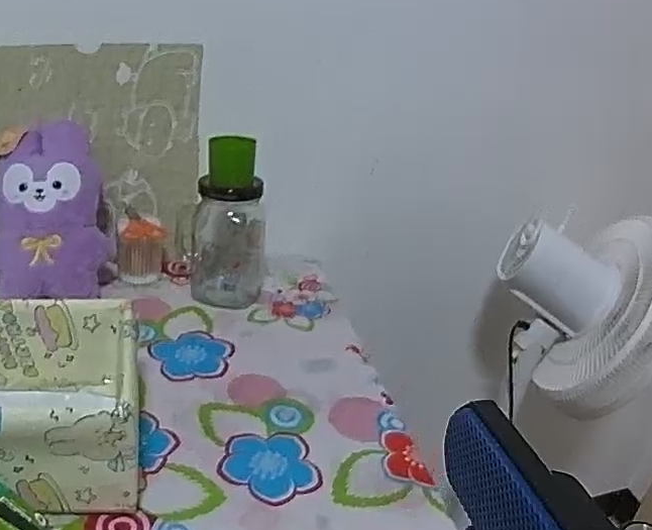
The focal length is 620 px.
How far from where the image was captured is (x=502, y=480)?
0.099 m

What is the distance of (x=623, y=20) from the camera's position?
847mm

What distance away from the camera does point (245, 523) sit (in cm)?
41.3

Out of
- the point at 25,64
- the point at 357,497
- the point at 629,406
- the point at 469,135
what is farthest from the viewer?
the point at 629,406

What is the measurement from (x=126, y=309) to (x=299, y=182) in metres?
0.386

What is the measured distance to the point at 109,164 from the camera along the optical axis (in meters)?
0.742

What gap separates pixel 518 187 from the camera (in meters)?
0.907

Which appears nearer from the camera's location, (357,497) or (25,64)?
(357,497)

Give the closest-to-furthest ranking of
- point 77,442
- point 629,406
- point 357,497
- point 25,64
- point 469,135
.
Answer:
1. point 77,442
2. point 357,497
3. point 25,64
4. point 469,135
5. point 629,406

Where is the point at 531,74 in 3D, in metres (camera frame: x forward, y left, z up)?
(0.841, -0.308, 0.266)

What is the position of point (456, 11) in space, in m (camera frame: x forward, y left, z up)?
(0.777, -0.188, 0.331)

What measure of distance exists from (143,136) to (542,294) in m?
0.550

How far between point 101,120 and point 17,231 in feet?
0.598

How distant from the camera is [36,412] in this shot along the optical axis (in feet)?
1.132

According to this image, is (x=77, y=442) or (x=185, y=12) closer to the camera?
(x=77, y=442)

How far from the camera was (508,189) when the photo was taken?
35.59 inches

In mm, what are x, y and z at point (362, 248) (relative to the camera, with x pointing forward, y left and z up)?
(879, -52, 22)

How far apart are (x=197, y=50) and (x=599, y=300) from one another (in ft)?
1.990

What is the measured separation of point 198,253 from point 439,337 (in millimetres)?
454

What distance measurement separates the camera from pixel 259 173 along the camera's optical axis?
0.797 m

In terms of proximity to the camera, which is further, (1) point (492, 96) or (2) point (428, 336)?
(2) point (428, 336)

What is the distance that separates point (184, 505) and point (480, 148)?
2.119ft

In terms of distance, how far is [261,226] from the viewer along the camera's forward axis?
69.4 cm
